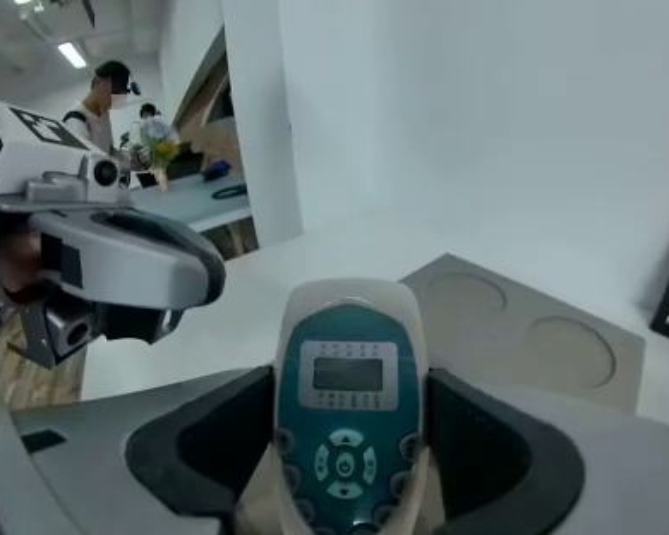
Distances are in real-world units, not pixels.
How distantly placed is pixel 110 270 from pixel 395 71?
551mm

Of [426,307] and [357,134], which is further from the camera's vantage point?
[357,134]

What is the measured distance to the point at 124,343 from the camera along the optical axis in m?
0.294

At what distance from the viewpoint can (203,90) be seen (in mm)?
1739

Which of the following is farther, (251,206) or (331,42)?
(251,206)

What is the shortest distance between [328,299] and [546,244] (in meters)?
0.403

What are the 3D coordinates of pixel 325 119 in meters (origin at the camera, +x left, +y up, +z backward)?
(0.022, 0.300, -0.476)

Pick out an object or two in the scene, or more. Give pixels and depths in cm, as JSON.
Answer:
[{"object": "remote", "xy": [347, 414], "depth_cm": 8.3}]

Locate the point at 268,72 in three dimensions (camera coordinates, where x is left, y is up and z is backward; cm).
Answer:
(14.3, 40.0, -44.7)

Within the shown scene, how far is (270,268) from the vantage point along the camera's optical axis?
1.404 feet

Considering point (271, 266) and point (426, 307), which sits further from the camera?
point (271, 266)

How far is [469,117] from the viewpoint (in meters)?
0.351

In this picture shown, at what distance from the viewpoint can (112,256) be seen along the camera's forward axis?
0.299 feet

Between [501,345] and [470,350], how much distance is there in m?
0.028

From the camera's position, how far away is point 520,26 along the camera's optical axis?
220mm

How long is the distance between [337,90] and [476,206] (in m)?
0.361

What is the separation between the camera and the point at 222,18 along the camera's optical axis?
2.329 ft

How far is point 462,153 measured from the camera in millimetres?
389
